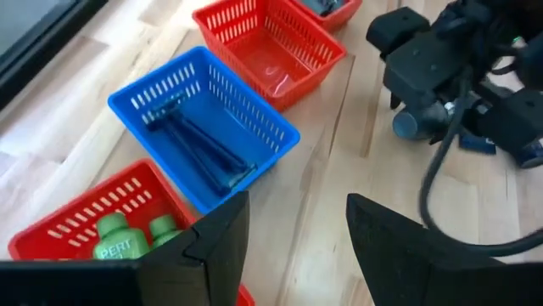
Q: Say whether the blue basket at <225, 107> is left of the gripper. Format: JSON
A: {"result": true}
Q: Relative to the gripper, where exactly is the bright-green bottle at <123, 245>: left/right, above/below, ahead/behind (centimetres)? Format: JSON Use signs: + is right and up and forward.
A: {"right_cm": -13.3, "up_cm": -8.9, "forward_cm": 8.7}
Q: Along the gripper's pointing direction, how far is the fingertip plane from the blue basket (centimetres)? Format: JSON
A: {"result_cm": 23.4}
